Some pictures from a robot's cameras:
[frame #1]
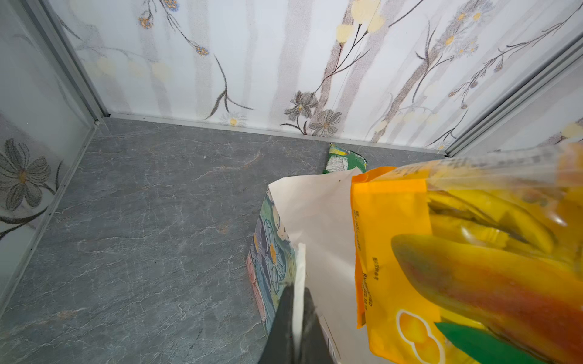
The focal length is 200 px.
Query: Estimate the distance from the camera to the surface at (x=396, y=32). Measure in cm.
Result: 48.1 centimetres.
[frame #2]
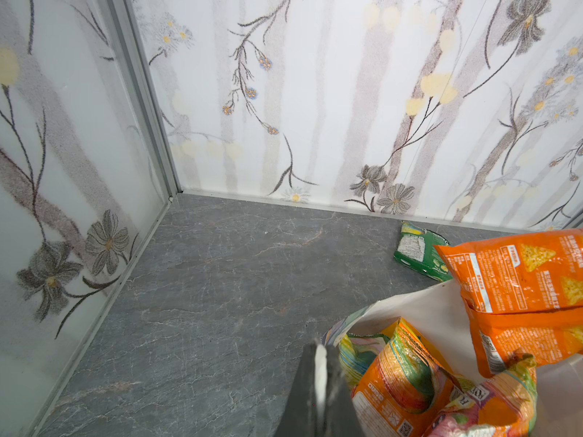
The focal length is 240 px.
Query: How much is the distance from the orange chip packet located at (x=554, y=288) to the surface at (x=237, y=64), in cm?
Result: 54.4 centimetres.
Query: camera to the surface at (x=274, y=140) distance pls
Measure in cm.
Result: 57.7 centimetres.
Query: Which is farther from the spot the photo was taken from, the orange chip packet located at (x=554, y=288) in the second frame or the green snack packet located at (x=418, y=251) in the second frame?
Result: The green snack packet.
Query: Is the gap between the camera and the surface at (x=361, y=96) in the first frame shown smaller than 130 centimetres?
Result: Yes.
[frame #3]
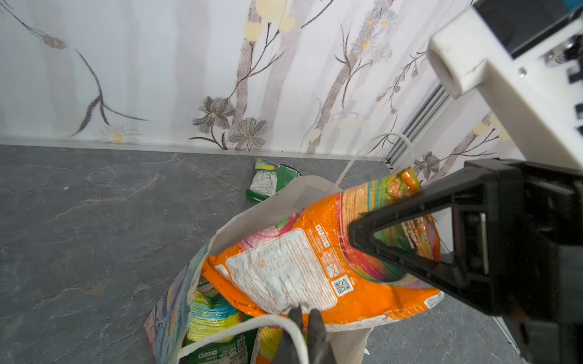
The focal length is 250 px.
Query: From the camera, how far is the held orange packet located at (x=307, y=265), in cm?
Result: 16.4 centimetres.
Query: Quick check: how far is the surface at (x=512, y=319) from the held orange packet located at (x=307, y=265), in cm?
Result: 10.5 centimetres.
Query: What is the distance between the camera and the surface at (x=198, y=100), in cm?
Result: 55.8 centimetres.
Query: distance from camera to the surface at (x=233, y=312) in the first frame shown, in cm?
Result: 35.3 centimetres.
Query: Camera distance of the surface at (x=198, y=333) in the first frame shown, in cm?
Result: 32.5 centimetres.
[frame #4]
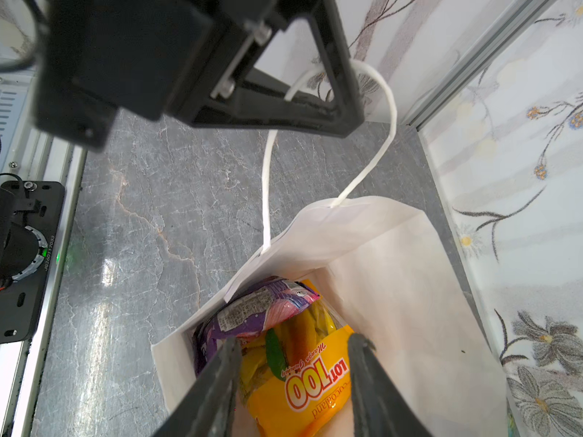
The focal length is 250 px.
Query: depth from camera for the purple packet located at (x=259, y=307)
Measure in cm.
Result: 25.7 centimetres.
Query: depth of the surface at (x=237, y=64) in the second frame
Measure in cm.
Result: 47.8 centimetres.
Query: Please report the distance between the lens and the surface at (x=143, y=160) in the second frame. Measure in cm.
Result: 55.6 centimetres.
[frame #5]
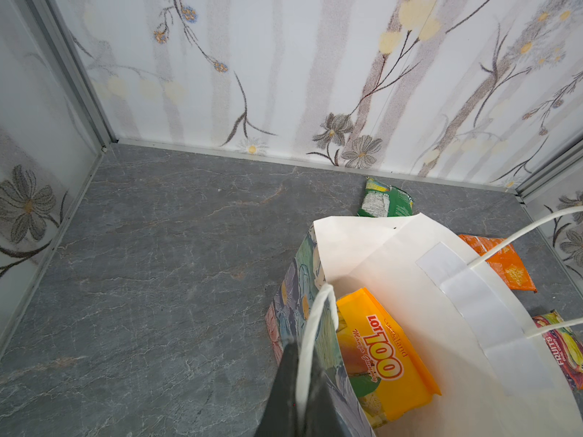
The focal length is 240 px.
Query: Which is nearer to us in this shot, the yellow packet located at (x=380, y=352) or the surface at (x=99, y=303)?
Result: The yellow packet located at (x=380, y=352).
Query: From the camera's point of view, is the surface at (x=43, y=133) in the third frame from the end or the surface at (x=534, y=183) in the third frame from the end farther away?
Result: The surface at (x=43, y=133) in the third frame from the end.
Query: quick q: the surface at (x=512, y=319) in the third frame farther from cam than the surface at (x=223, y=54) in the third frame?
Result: No.
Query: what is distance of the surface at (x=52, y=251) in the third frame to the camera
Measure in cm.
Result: 37.9 centimetres.
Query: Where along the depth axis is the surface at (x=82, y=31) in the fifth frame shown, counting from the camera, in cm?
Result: 40.6 centimetres.
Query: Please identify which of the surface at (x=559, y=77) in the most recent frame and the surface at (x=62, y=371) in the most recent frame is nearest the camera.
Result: The surface at (x=62, y=371) in the most recent frame.
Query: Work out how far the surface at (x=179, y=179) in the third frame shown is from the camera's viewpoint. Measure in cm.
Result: 53.6 centimetres.
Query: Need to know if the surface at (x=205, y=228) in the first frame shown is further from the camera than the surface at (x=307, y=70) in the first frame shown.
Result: No.
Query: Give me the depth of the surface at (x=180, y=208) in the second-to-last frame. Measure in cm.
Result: 41.0 centimetres.
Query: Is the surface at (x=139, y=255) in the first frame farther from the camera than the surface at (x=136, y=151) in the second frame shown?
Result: No.
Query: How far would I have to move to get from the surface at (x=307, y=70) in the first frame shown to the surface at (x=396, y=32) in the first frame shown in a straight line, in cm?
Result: 22.2 centimetres.
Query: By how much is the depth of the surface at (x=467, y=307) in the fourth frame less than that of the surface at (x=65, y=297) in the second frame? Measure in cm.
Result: 23.7 centimetres.
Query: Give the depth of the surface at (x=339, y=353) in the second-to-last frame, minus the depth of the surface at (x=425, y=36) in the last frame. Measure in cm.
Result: -16.7 centimetres.
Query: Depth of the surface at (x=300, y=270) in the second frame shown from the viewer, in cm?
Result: 51.7 centimetres.
